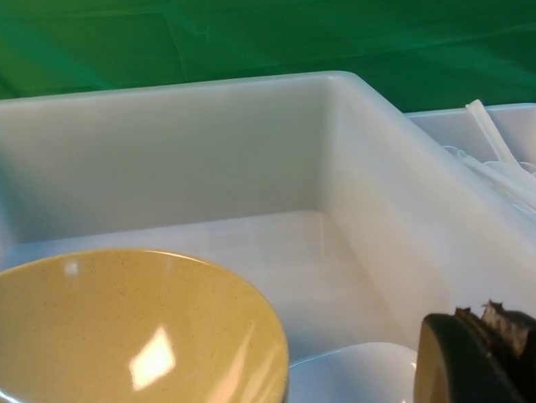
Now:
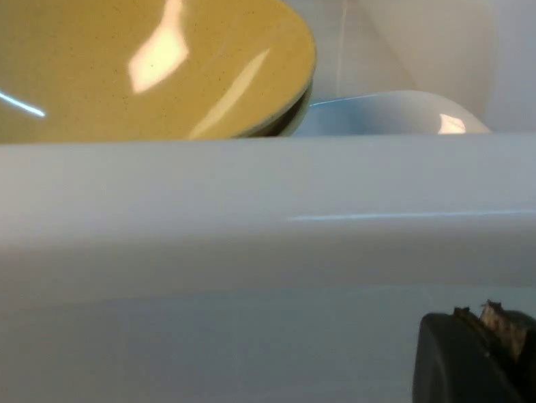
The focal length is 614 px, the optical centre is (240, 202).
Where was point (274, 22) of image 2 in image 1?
[253, 305]
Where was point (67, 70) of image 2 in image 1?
[75, 358]
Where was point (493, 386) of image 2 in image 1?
on the gripper
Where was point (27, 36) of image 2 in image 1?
[39, 333]
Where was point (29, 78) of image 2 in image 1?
[42, 373]
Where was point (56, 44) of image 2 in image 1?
[64, 335]
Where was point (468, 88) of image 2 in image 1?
hidden
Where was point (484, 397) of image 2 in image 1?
on the gripper
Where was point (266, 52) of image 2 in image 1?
[248, 335]
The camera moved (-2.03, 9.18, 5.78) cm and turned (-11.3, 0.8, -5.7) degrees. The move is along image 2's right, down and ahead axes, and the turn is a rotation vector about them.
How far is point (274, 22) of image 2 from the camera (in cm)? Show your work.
In image 1: (253, 305)
Lens distortion: small
Corrected for the turn = (253, 305) rotated by (11.3, -0.8, 5.7) degrees = (240, 183)
Parallax in y = 183 − 22 = 161 px
Pixels from centre = 183 − 202 = -19 px
Depth = (focal length × move down − pixels from centre × move ahead) ÷ parallax = (614 × 9.18 − (-19) × 5.78) ÷ 161 = (5636.52 − (-109.82)) ÷ 161 = 5746.34 ÷ 161 = 35.7 cm
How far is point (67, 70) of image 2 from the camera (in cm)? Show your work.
In image 1: (75, 358)
Lens distortion: small
Corrected for the turn = (75, 358) rotated by (11.3, -0.8, 5.7) degrees = (62, 217)
Parallax in y = 217 − 70 = 147 px
Pixels from centre = 217 − 202 = 15 px
Depth = (focal length × move down − pixels from centre × move ahead) ÷ parallax = (614 × 9.18 − 15 × 5.78) ÷ 147 = (5636.52 − 86.7) ÷ 147 = 5549.82 ÷ 147 = 37.8 cm
